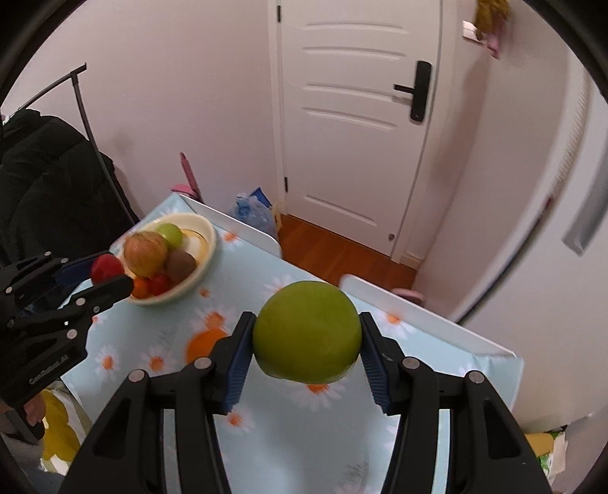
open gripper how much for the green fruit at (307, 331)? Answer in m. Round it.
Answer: I'd estimate 0.05 metres.
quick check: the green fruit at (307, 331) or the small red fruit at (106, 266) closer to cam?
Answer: The green fruit.
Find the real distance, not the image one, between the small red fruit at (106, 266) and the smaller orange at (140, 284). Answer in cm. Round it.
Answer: 18 centimetres or so.
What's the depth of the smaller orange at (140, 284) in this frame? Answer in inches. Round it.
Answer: I'd say 11 inches.
